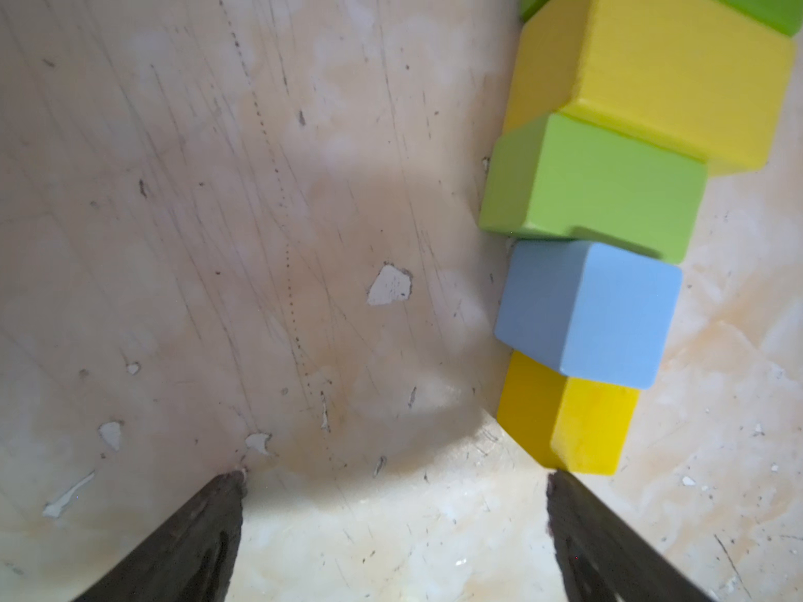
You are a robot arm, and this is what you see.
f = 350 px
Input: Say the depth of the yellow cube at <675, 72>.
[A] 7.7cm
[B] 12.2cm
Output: [A] 7.7cm
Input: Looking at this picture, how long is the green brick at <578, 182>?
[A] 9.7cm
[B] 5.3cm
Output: [B] 5.3cm
